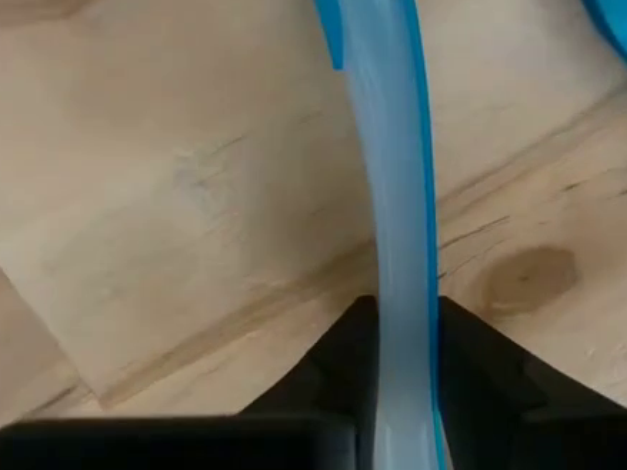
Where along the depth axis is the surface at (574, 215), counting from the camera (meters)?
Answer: 0.097 m.
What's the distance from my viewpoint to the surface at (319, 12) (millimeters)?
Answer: 87 mm.
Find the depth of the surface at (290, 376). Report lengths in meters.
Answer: 0.068 m.
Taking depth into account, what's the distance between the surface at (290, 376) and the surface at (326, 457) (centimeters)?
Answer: 3.2 cm.
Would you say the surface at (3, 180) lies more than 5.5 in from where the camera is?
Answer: No.
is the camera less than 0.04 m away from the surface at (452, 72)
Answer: No.
